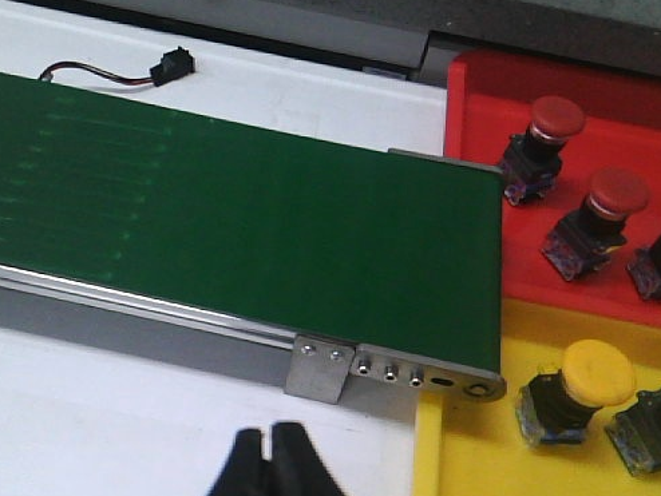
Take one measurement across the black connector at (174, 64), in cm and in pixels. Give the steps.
Physical span ~ 3.9 cm
Edge pixels: (151, 76), (191, 57)
Apparent span = sqrt((191 - 151)**2 + (76 - 57)**2) = 44 px
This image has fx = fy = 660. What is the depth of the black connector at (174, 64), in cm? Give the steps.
Depth = focal length * physical span / apparent span = 660 * 3.9 / 44 = 58.5 cm
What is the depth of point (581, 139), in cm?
55.3
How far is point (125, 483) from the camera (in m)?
0.370
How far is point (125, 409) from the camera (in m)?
0.394
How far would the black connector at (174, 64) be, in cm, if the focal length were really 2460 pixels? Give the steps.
Depth = focal length * physical span / apparent span = 2460 * 3.9 / 44 = 218.0 cm
